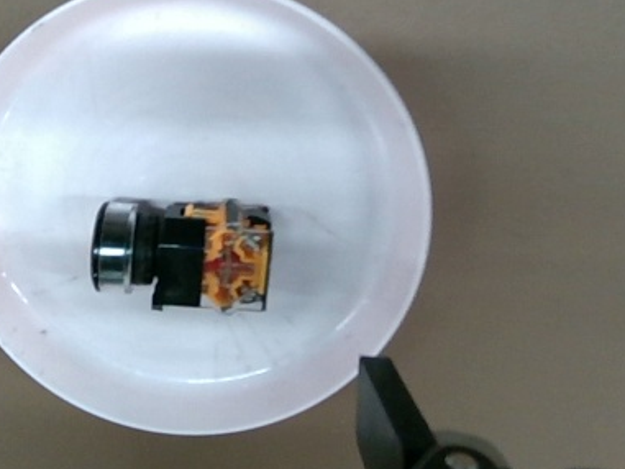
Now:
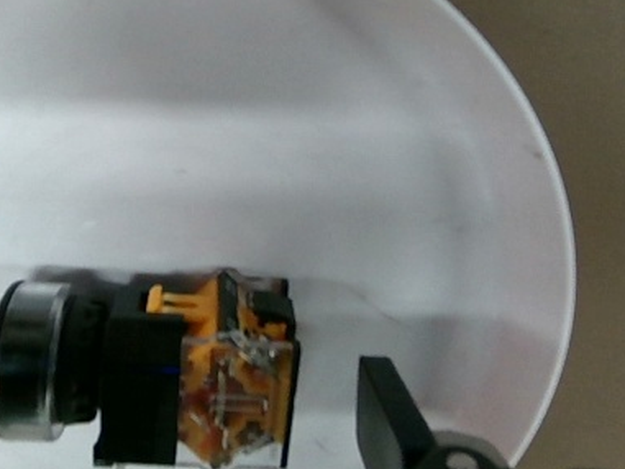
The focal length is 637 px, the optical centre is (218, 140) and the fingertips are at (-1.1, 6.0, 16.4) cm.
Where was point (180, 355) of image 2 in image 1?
[205, 237]
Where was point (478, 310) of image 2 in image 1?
[380, 231]
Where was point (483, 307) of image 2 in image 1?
[383, 229]
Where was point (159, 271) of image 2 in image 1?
[189, 200]
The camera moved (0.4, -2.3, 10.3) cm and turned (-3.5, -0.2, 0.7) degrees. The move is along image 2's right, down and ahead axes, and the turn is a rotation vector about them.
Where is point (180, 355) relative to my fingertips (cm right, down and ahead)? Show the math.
Same point in image 1: (205, 237)
Lens distortion: small
With the camera's turn undone = (205, 237) rotated by (3.5, 0.2, -0.7) degrees = (208, 198)
Parallax in y = 198 − 355 = -157 px
Pixels from centre = 198 − 140 = 58 px
Depth = (focal length × move down − pixels from centre × move ahead) ÷ parallax = (637 × (-2.3) − 58 × 10.3) ÷ (-157) = (-1465.1 − 597.4) ÷ (-157) = -2062.5 ÷ (-157) = 13.1 cm
Right of the camera = (x − centre x) × depth ÷ focal length = (180 − 218) × 13.1 ÷ 637 = -0.8 cm
Down from the camera = (y − centre y) × depth ÷ focal length = (355 − 140) × 13.1 ÷ 637 = 4.4 cm
From the fingertips = (right, down, depth) − fingertips = (-0.8, 4.4, 13.1) − (-1.1, 6.0, 16.4) = (0.3, -1.6, -3.3) cm
Between the fingers? no
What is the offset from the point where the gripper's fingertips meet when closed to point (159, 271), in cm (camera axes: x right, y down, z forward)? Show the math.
Same point in image 1: (189, 200)
Lens distortion: small
With the camera's turn undone = (189, 200) rotated by (3.5, 0.2, -0.7) degrees = (192, 161)
Parallax in y = 161 − 271 = -110 px
Pixels from centre = 161 − 140 = 21 px
Depth = (focal length × move down − pixels from centre × move ahead) ÷ parallax = (637 × (-2.3) − 21 × 10.3) ÷ (-110) = (-1465.1 − 216.3) ÷ (-110) = -1681.4 ÷ (-110) = 15.3 cm
Right of the camera = (x − centre x) × depth ÷ focal length = (159 − 218) × 15.3 ÷ 637 = -1.4 cm
Down from the camera = (y − centre y) × depth ÷ focal length = (271 − 140) × 15.3 ÷ 637 = 3.1 cm
From the fingertips = (right, down, depth) − fingertips = (-1.4, 3.1, 15.3) − (-1.1, 6.0, 16.4) = (-0.3, -2.9, -1.1) cm
Between the fingers? no
